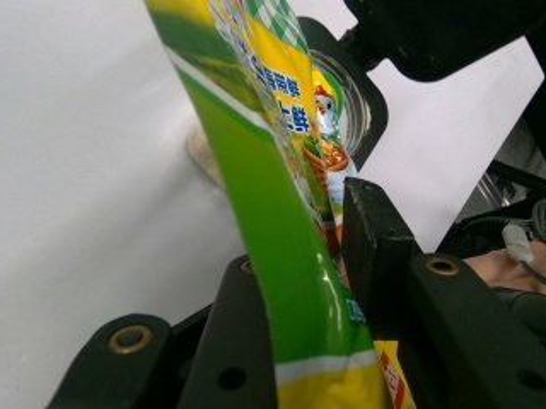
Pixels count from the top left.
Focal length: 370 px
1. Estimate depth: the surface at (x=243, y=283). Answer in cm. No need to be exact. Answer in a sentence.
The surface at (x=243, y=283) sits 7 cm from the camera.
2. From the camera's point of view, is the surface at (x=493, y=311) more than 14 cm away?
no
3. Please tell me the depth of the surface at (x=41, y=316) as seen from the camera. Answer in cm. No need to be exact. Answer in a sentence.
As far as I can tell, the surface at (x=41, y=316) is 19 cm from the camera.
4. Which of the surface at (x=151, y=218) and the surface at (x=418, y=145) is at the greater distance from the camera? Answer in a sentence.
In this photo, of the surface at (x=151, y=218) and the surface at (x=418, y=145), the more distant one is the surface at (x=418, y=145).
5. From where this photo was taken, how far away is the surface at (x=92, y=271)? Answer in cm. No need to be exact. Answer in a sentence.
The distance between the lens and the surface at (x=92, y=271) is 20 cm.
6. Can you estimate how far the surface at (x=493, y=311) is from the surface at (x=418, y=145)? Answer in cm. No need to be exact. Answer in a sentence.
The estimated distance from the surface at (x=493, y=311) to the surface at (x=418, y=145) is 28 cm.
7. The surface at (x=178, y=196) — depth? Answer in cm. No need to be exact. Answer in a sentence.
From where the picture was taken, the surface at (x=178, y=196) is about 22 cm away.
